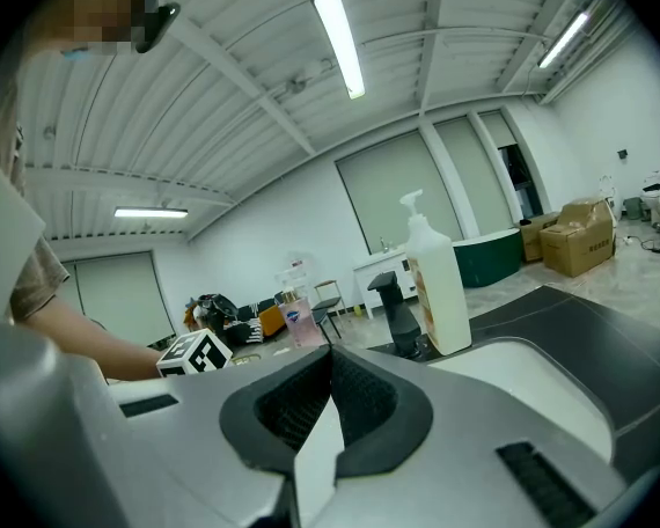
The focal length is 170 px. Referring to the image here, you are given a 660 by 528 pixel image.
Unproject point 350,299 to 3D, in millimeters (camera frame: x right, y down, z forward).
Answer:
(341, 597, 2905)

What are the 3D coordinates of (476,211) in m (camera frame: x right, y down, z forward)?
(2.336, -0.839, 2.237)

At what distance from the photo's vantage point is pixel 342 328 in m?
2.42

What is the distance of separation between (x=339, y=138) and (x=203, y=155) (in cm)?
205.5

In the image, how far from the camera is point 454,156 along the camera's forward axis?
7.293ft

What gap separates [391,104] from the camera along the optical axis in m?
2.05

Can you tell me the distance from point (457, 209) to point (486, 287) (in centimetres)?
127.4

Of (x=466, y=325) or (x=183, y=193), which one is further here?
(x=183, y=193)

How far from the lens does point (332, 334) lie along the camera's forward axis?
7.719 ft

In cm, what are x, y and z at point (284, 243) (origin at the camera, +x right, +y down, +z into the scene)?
(-83.6, -37.0, 312.9)

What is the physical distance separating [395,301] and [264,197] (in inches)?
135.46

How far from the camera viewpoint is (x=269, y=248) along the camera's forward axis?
3221 mm

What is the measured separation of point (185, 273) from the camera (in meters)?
3.59

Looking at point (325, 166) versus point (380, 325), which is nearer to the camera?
point (380, 325)

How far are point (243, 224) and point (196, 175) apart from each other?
1327 mm

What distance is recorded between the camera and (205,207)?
3.21 m

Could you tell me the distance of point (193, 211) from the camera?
122.17 inches

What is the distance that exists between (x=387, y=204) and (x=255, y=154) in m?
2.24

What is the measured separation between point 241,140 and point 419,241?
2699 mm

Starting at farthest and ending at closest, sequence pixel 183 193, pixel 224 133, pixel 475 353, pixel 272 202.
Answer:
pixel 272 202, pixel 183 193, pixel 224 133, pixel 475 353

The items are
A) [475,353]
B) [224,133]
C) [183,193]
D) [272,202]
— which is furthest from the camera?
[272,202]

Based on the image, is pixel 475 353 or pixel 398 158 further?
pixel 398 158

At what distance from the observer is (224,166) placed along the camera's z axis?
229.2 centimetres
